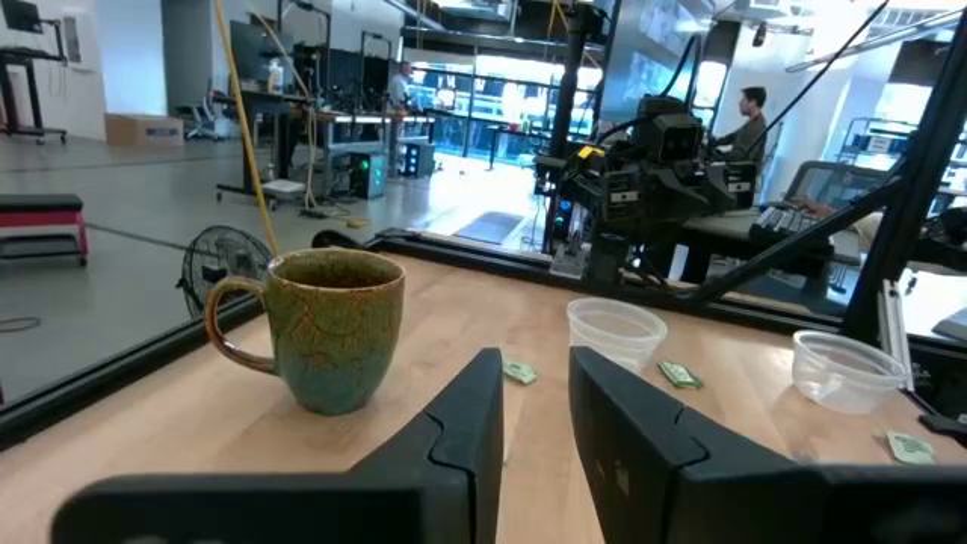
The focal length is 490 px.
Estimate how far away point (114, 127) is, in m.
5.691
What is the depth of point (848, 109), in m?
4.681
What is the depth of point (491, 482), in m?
0.078
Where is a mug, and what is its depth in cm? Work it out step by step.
Pixel: (330, 293)
Endpoints: (205, 307), (395, 342)
Span in pixels = sqrt((395 - 205)^2 + (342 - 307)^2) = 193 px
True span: about 14.6 cm
Distance from the camera = focal length * true span / span in pixels = 490 * 14.6 / 193 = 37.1 cm
